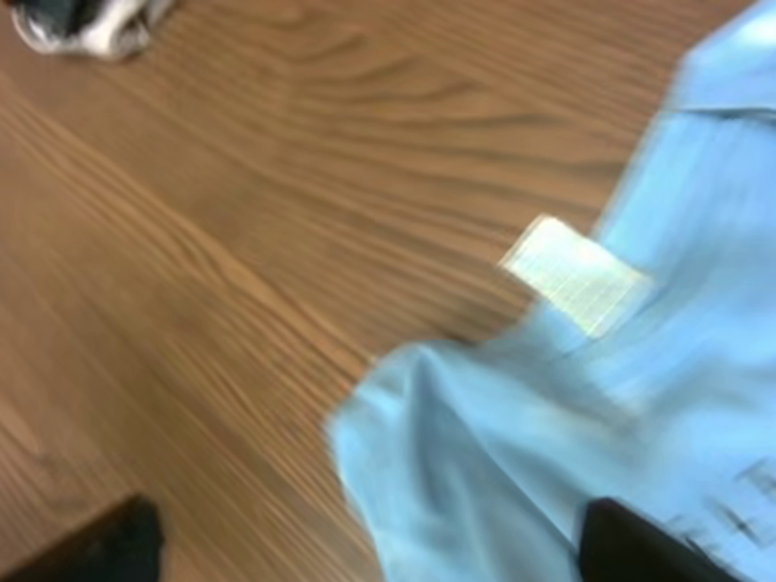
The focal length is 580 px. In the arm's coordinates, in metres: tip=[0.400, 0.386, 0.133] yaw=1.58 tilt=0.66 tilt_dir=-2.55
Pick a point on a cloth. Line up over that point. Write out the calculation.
Cloth: pixel (737, 416)
Spot straight below the gripper: (511, 442)
Gap right in the picture ≈ 0.075 m
Gap up in the picture ≈ 0.012 m
Picture right, in the arm's axes = (cos(yaw), sin(yaw)) = (cos(1.58), sin(1.58)) = (-0.009, 1.000)
Picture up, in the arm's axes = (-sin(yaw), cos(yaw)) = (-1.000, -0.009)
Move = gap right × picture right + gap up × picture up = 0.075 × (-0.009, 1.000) + 0.012 × (-1.000, -0.009) = (-0.013, 0.075) m
Target = tip + move = (0.400, 0.386) + (-0.013, 0.075) = (0.387, 0.461) m
Distance to move = √((-0.013)² + 0.075²) = 0.076 m
Lined up before the move (within 0.02 m)? 0.076 ≥ 0.02, so no
